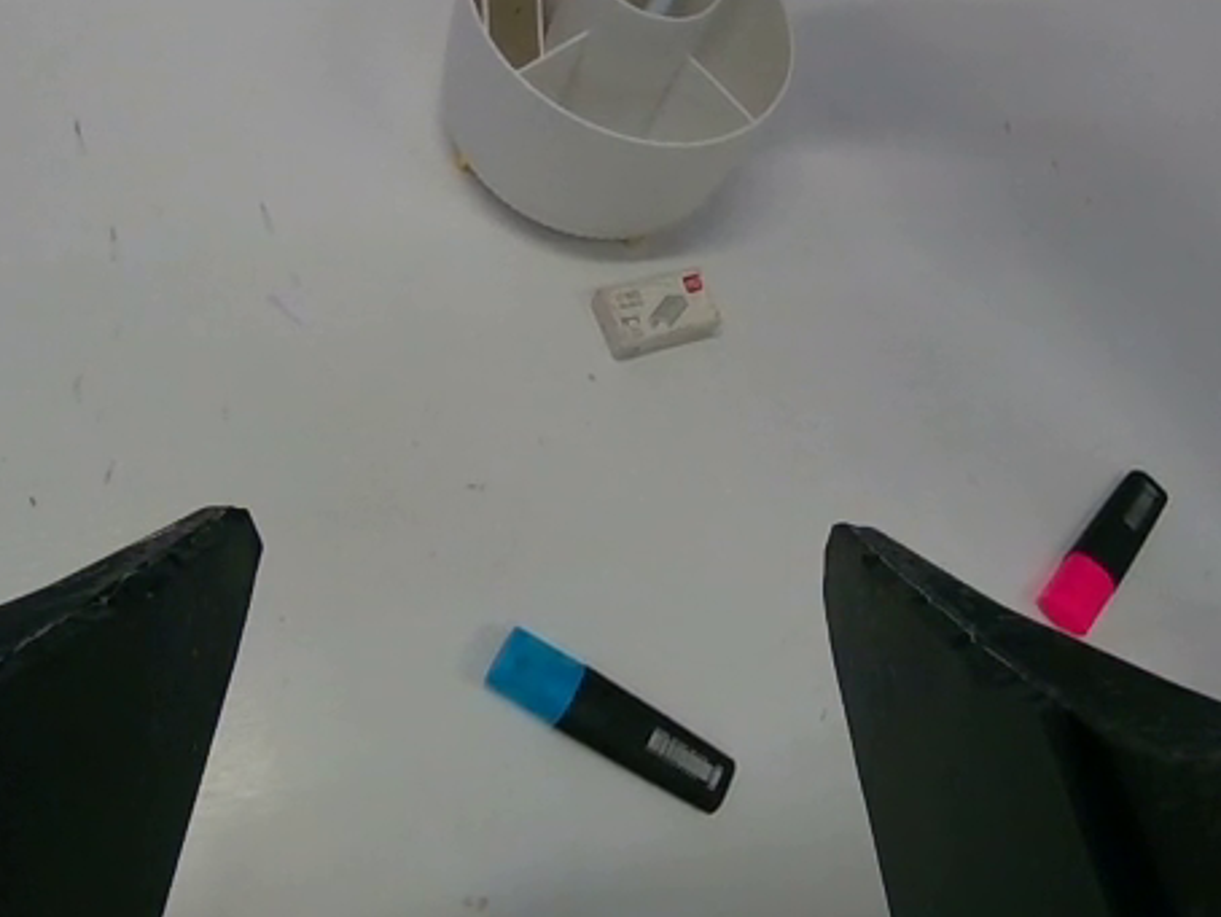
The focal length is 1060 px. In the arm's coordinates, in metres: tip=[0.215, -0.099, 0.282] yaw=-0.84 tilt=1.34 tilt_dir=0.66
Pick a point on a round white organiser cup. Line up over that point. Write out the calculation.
Round white organiser cup: at (609, 141)
Where the gripper would land: (343, 775)
Error right in the image ≈ 0.070 m
Error up in the image ≈ 0.233 m
Image right, in the arm's axes = (cos(yaw), sin(yaw)) = (cos(-0.84), sin(-0.84)) = (0.667, -0.745)
Image up, in the arm's axes = (-sin(yaw), cos(yaw)) = (0.745, 0.667)
Move = error right × image right + error up × image up = 0.070 × (0.667, -0.745) + 0.233 × (0.745, 0.667) = (0.220, 0.103) m
Target = tip + move = (0.215, -0.099) + (0.220, 0.103) = (0.435, 0.004) m
Distance to move = √(0.220² + 0.103²) = 0.243 m
Already lined up (within 0.02 m)? 0.243 ≥ 0.02, so no
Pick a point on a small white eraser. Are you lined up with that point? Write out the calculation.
Small white eraser: at (668, 310)
Where the gripper would land: (343, 775)
Error right in the image ≈ 0.124 m
Error up in the image ≈ 0.209 m
Image right, in the arm's axes = (cos(yaw), sin(yaw)) = (cos(-0.84), sin(-0.84)) = (0.667, -0.745)
Image up, in the arm's axes = (-sin(yaw), cos(yaw)) = (0.745, 0.667)
Move = error right × image right + error up × image up = 0.124 × (0.667, -0.745) + 0.209 × (0.745, 0.667) = (0.238, 0.047) m
Target = tip + move = (0.215, -0.099) + (0.238, 0.047) = (0.453, -0.052) m
Distance to move = √(0.238² + 0.047²) = 0.243 m
Lined up (within 0.02 m)? 0.243 ≥ 0.02, so no
